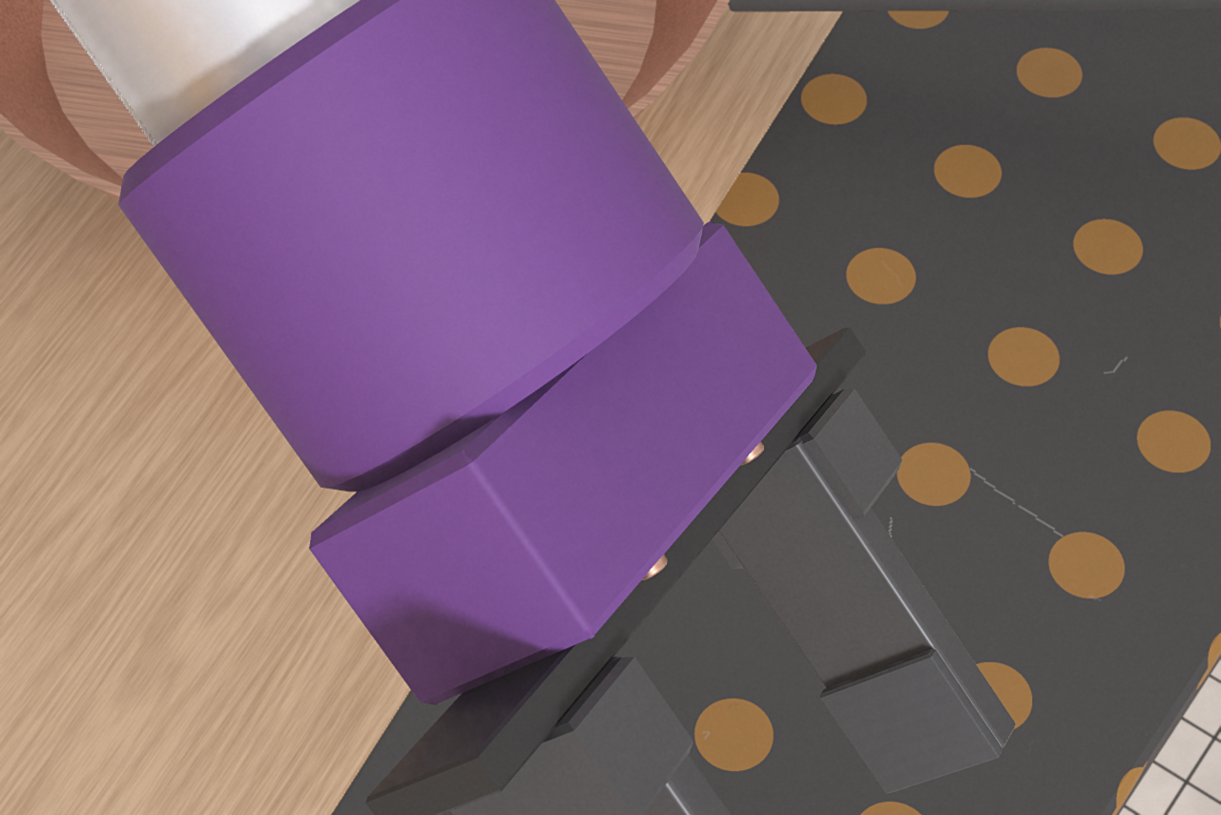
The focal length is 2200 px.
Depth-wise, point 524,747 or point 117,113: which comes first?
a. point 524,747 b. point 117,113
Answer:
a.
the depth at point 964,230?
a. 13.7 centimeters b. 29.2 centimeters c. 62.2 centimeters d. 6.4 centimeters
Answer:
c.
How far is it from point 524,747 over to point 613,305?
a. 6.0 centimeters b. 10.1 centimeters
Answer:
a.
